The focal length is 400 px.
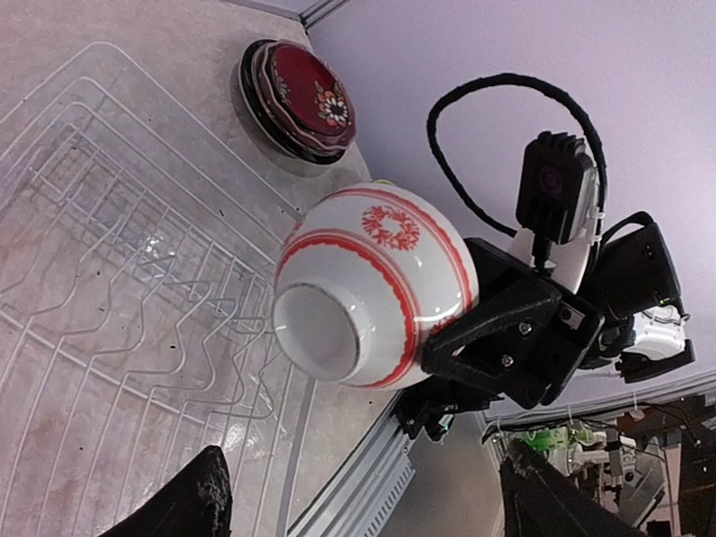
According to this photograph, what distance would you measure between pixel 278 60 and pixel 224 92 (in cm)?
8.7

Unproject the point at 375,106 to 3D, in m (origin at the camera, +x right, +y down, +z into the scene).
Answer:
(0.033, -0.334, 0.767)

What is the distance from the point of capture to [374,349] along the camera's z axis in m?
0.163

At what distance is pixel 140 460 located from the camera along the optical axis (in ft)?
0.906

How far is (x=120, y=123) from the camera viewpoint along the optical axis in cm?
34.1

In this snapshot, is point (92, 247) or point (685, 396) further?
point (685, 396)

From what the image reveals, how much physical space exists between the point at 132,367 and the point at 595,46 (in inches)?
31.93

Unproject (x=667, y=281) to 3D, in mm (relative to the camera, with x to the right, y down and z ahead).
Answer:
(209, 8, 212)

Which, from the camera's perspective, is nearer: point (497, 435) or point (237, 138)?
point (237, 138)

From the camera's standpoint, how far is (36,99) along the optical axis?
0.262m

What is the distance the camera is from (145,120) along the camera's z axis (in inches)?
14.51

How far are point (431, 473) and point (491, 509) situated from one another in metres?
0.337

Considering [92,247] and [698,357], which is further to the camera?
[698,357]

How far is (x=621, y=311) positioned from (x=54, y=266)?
443mm

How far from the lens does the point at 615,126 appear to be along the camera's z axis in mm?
566

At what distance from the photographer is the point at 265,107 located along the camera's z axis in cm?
46.7

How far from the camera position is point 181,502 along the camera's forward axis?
2.62 inches
